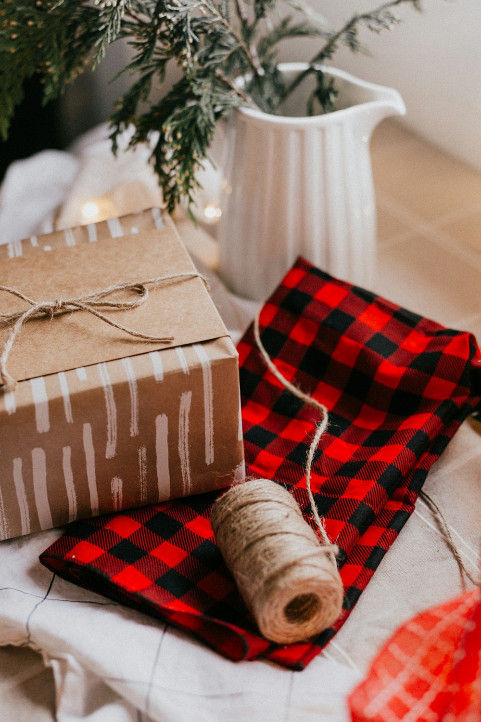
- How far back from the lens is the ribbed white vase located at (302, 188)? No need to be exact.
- Around 77 centimetres.
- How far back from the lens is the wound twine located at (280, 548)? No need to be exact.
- Around 57 centimetres.
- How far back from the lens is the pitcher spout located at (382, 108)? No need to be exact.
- Around 75 centimetres.
